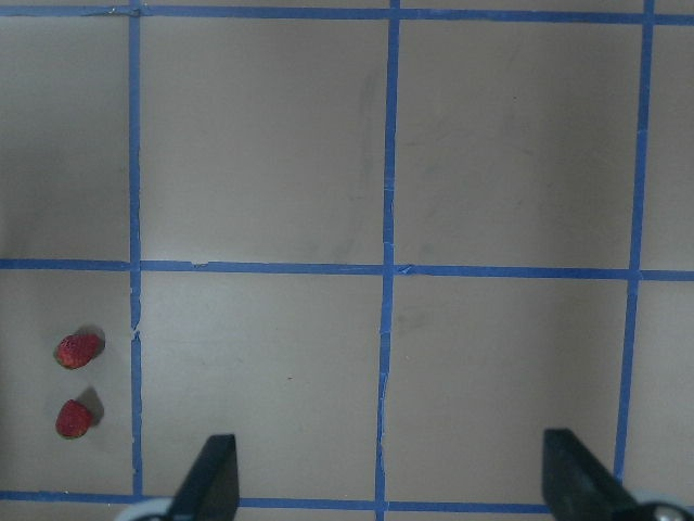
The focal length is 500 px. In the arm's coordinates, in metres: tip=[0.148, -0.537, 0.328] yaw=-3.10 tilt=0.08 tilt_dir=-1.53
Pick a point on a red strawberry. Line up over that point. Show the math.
Red strawberry: pixel (73, 422)
Where the gripper would land: (365, 315)
Offset right in the picture ≈ -0.274 m
Offset up in the picture ≈ -0.093 m
Picture right, in the arm's axes = (cos(yaw), sin(yaw)) = (cos(-3.10), sin(-3.10)) = (-0.999, -0.042)
Picture up, in the arm's axes = (-sin(yaw), cos(yaw)) = (0.042, -0.999)
Move = offset right * picture right + offset up * picture up = -0.274 * (-0.999, -0.042) + (-0.093) * (0.042, -0.999) = (0.270, 0.104) m
Target = tip + move = (0.148, -0.537) + (0.270, 0.104) = (0.418, -0.433) m
Length of the move = sqrt(0.270^2 + 0.104^2) = 0.289 m
Lined up before the move (within 0.02 m)? 0.289 >= 0.02, so no
